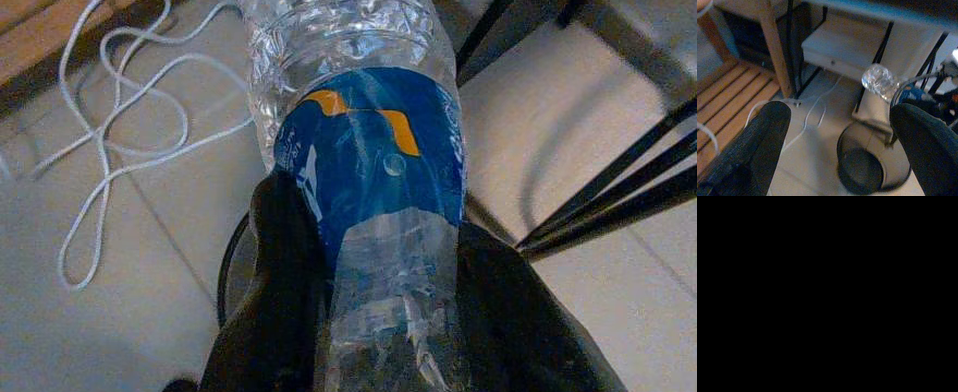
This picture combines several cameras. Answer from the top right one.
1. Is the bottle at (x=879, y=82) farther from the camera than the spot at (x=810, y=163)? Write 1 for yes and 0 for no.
0
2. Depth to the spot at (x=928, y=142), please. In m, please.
I'd estimate 0.069 m.
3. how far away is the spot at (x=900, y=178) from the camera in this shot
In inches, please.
Around 22.6 in.
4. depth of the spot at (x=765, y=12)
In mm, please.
It's 561 mm away.
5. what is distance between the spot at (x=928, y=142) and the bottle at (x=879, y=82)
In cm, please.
Around 27.8 cm.
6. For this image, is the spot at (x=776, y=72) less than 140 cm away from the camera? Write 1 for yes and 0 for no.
1
